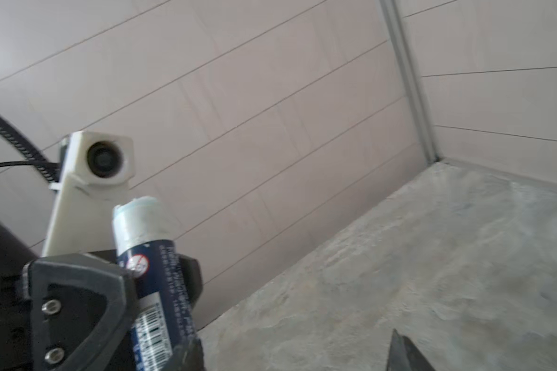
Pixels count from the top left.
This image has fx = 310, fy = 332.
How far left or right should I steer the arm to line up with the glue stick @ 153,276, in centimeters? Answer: left by 6.0 cm
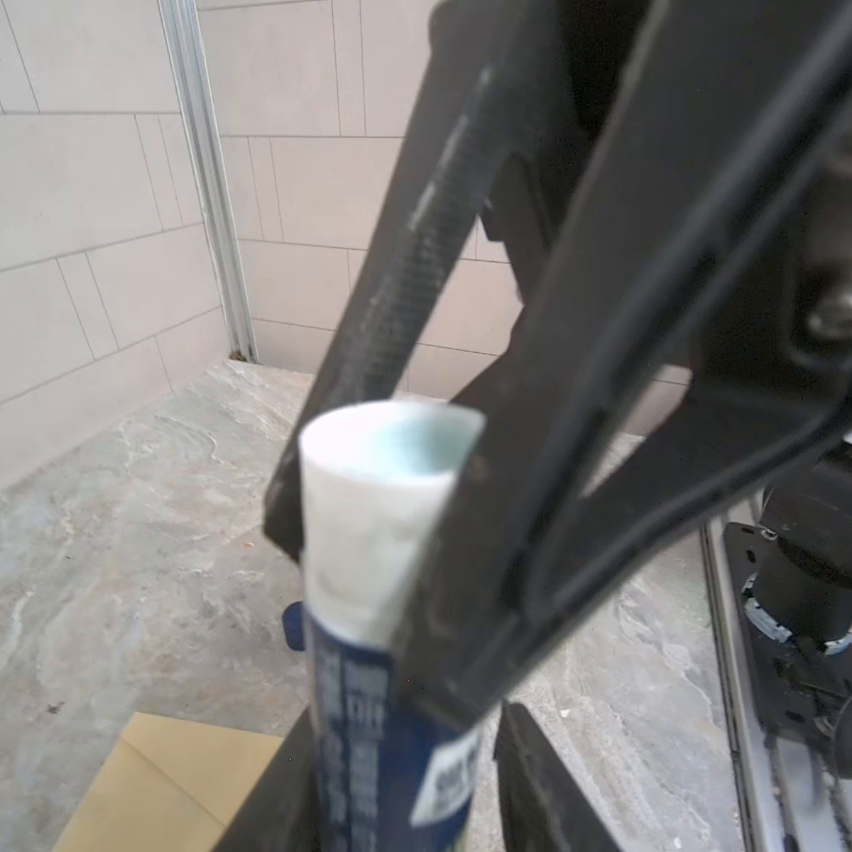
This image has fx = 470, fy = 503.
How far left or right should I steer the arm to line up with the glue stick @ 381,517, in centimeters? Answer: left by 0.3 cm
